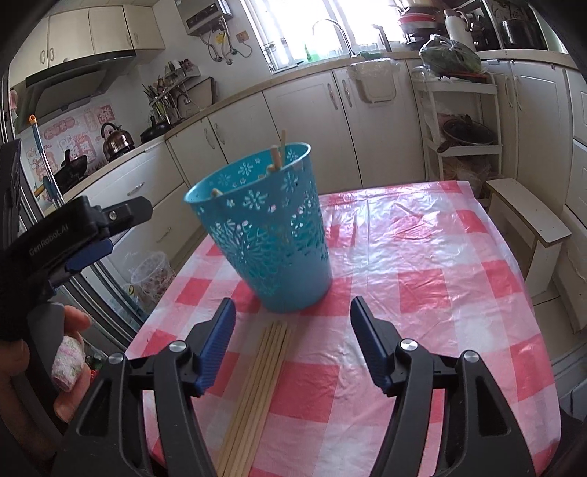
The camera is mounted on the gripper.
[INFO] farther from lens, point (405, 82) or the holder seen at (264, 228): point (405, 82)
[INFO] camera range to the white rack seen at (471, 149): 64 cm
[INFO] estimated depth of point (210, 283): 34 cm
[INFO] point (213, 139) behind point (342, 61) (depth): 39 cm
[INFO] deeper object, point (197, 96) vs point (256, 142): point (197, 96)
